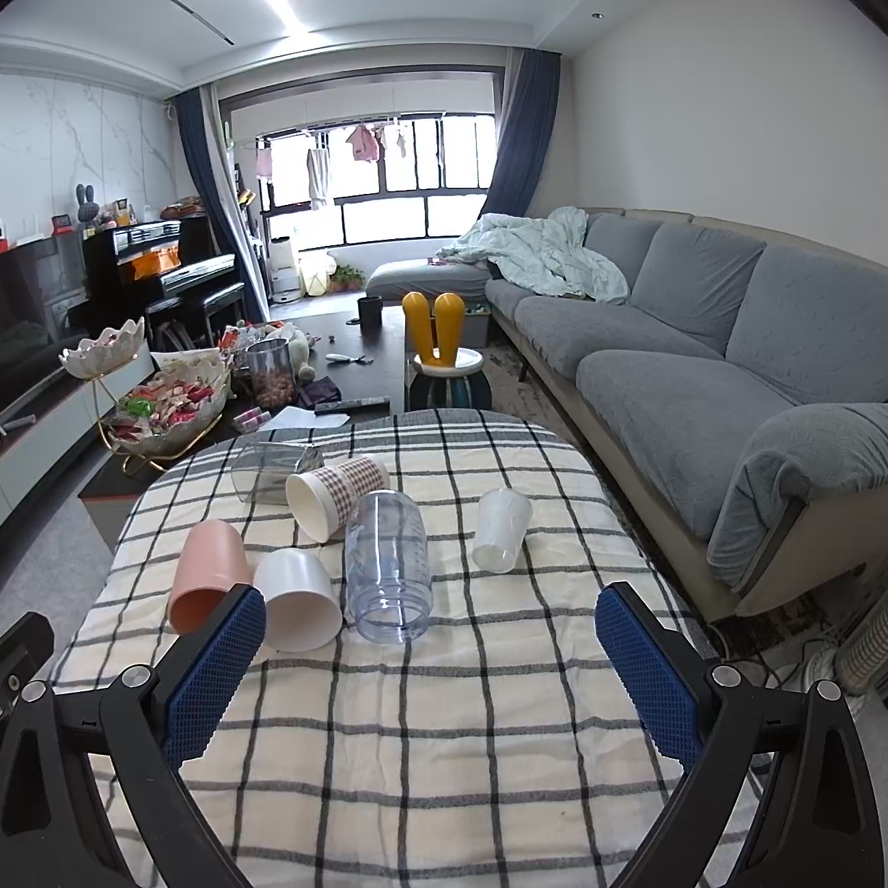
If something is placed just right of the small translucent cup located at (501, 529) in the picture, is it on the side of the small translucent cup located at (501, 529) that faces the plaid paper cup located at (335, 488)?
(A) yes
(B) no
B
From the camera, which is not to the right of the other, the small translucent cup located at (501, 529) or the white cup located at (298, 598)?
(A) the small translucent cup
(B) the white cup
B
